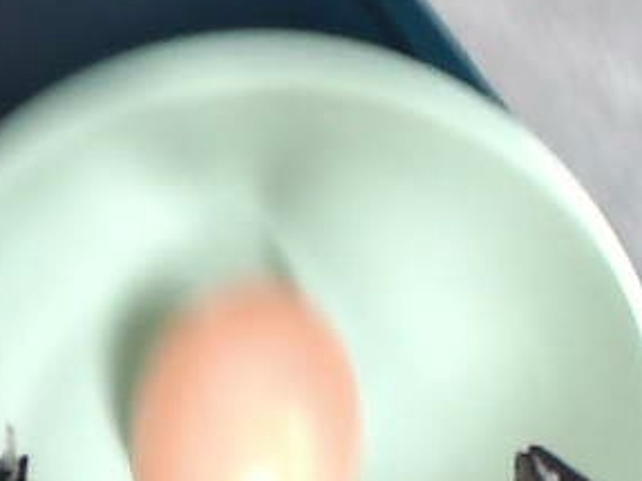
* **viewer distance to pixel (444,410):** 0.217 m
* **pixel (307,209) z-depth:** 0.211 m
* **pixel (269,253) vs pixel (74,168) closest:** Pixel (74,168)
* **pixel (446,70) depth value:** 0.241 m
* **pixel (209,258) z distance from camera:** 0.215 m
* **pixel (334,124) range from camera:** 0.187 m
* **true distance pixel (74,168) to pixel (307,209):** 0.053 m
